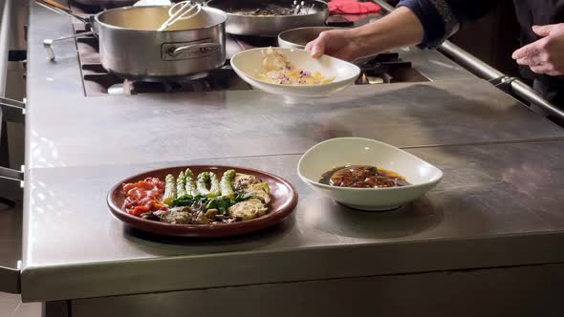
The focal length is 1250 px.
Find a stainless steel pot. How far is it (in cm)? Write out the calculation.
Pixel: (160, 47)
Edge pixels: (99, 41), (225, 45)
Size in pixels = √((225 − 99)² + (45 − 41)²) = 126 px
Actual size ≈ 25.3 cm
Distance = focal length × actual size / size in pixels = 1250 × 25.3 / 126 = 251.0 cm
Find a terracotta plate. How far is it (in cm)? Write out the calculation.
Pixel: (209, 230)
Edge pixels: (110, 209), (295, 203)
Size in pixels = √((295 − 110)² + (209 − 203)²) = 185 px
Actual size ≈ 26.9 cm
Distance = focal length × actual size / size in pixels = 1250 × 26.9 / 185 = 181.8 cm
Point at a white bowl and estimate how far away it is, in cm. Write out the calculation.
Pixel: (366, 157)
Edge pixels: (299, 162), (437, 181)
Size in pixels = √((437 − 299)² + (181 − 162)²) = 139 px
Actual size ≈ 22.3 cm
Distance = focal length × actual size / size in pixels = 1250 × 22.3 / 139 = 200.5 cm
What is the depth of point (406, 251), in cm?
182.2
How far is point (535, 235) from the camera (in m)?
1.848
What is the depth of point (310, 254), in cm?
179.7
